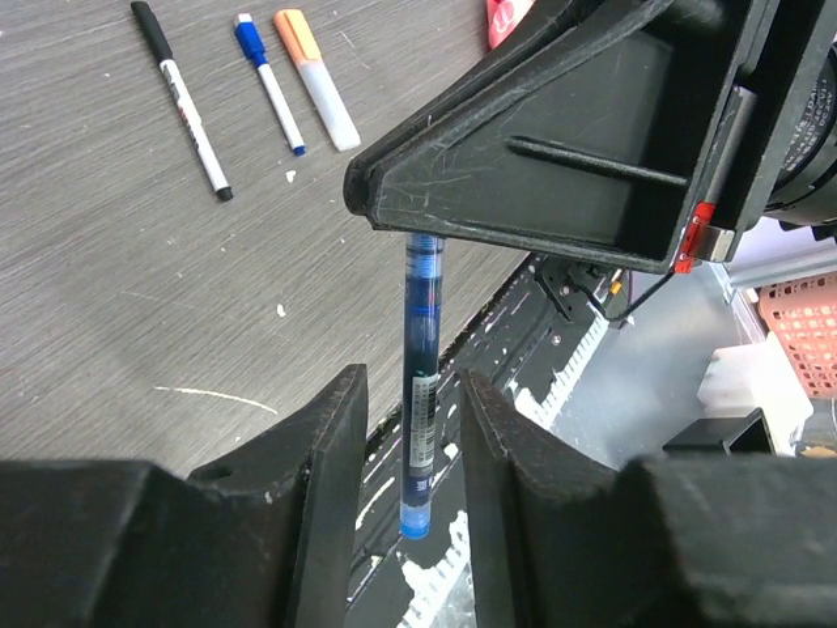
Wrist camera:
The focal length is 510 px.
| sideways move to the blue-ended pen at (423, 281) | 0.003 meters to the right |
| fingertips → the orange-ended pen at (292, 25) | 0.364 meters |
| the black-ended pen at (149, 26) lateral displacement | 0.180 meters to the left |
